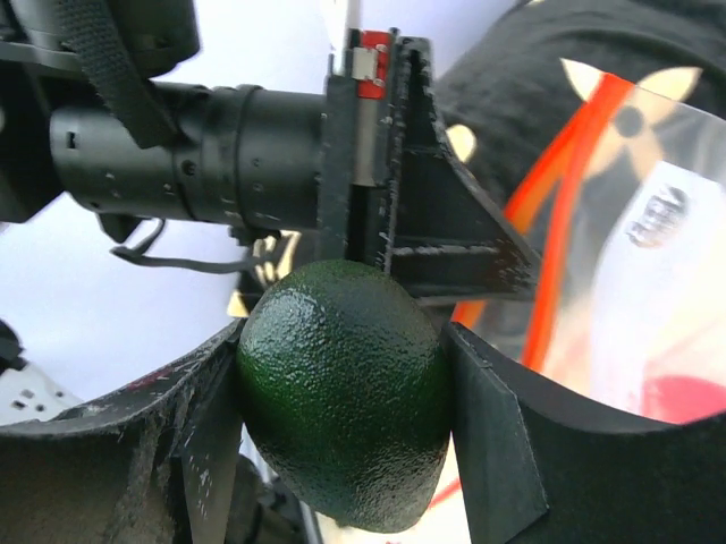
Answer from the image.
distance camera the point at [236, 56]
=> About 22.5 inches.
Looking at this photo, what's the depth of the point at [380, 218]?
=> About 6.7 inches.
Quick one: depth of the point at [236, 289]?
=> About 26.7 inches.
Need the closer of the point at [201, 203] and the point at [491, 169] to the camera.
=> The point at [201, 203].
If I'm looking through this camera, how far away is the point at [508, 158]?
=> About 18.1 inches.
